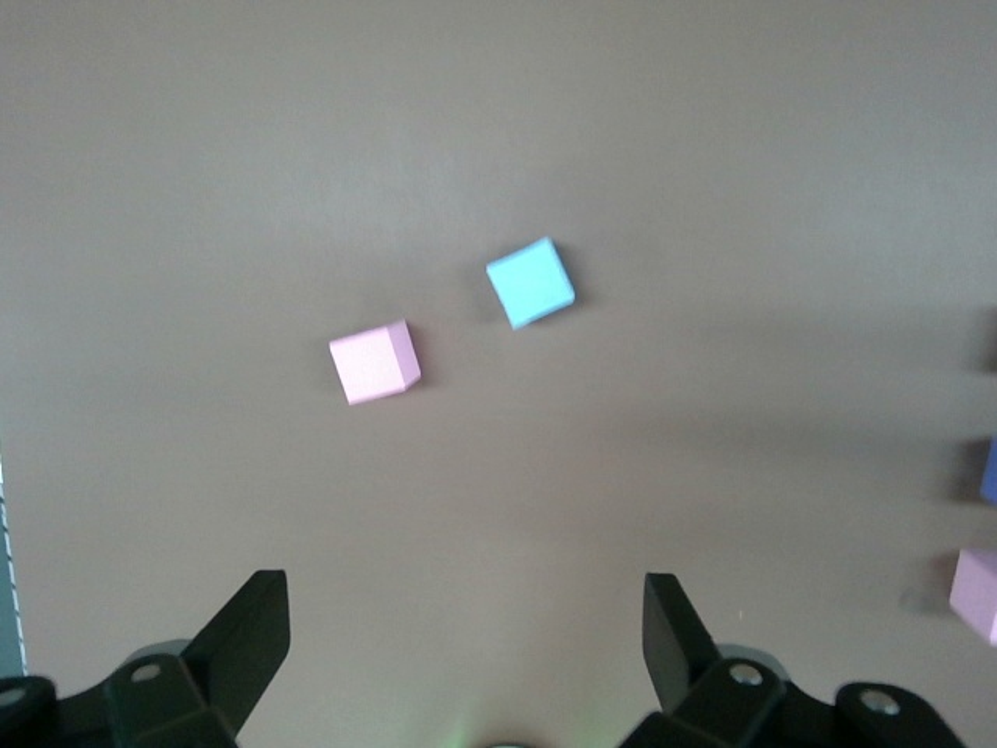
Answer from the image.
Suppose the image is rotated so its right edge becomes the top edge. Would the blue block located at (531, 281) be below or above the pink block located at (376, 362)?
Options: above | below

above

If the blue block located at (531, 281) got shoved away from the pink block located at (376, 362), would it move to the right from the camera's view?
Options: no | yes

yes

